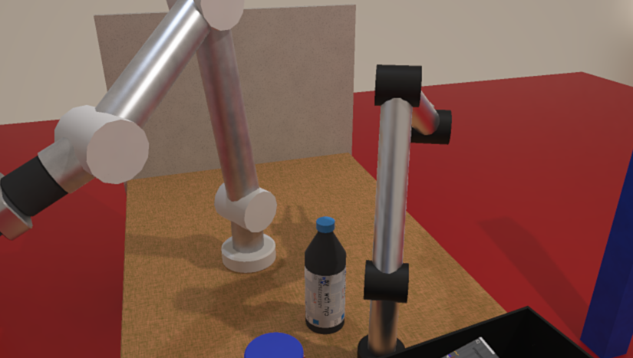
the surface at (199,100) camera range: 1421 millimeters
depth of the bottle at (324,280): 835 millimeters
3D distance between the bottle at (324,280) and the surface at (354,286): 187 millimeters
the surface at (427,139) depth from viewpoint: 841 millimeters
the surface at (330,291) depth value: 845 millimeters
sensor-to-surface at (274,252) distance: 1071 millimeters
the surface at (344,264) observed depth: 844 millimeters
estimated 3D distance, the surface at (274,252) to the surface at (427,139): 418 millimeters
